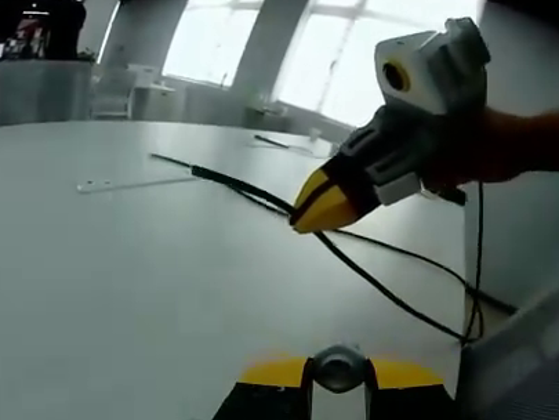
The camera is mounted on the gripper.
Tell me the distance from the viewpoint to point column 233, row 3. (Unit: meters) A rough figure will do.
3.34
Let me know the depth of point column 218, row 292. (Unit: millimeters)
308
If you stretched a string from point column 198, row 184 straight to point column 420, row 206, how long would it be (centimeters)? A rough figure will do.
85
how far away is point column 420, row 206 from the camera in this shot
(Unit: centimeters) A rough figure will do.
105
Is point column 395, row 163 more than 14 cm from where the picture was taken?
yep
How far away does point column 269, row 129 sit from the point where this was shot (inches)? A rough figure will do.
112
